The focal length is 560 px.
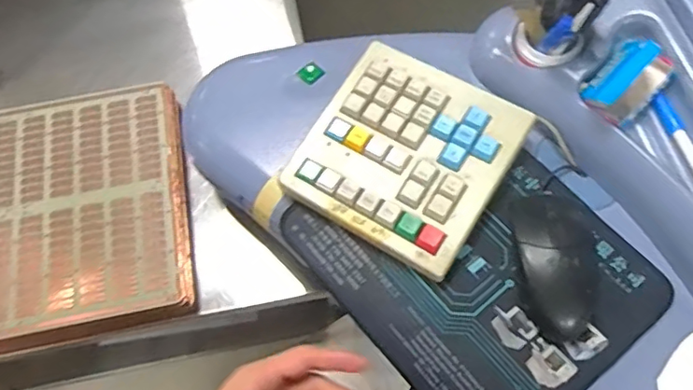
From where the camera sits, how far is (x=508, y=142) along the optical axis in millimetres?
450

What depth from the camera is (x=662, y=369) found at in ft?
1.334

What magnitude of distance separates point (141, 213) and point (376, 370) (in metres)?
0.302

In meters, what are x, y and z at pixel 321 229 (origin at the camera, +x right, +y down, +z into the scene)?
(-0.021, 0.029, 0.470)

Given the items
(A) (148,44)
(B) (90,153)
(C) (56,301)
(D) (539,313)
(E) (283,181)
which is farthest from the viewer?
(A) (148,44)

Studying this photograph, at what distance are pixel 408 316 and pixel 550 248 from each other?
11.9cm

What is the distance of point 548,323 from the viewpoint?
0.417 m

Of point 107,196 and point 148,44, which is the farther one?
point 148,44

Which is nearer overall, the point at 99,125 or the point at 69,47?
the point at 99,125

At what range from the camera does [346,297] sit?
0.452 meters

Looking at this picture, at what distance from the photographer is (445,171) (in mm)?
449

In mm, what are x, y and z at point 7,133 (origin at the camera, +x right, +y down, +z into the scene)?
(-368, -66, 605)

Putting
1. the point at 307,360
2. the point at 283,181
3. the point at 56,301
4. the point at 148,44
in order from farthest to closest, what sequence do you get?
the point at 148,44, the point at 56,301, the point at 283,181, the point at 307,360

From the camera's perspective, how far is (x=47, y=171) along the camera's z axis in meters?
0.585

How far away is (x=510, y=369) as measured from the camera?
0.410 metres

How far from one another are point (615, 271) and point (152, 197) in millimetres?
431

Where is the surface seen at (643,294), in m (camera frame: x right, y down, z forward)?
(0.227, 0.076, 0.428)

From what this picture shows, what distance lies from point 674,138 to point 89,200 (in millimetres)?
536

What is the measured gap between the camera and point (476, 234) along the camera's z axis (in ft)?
1.494

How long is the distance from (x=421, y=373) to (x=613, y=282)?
16.5cm

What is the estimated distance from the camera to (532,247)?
0.419m
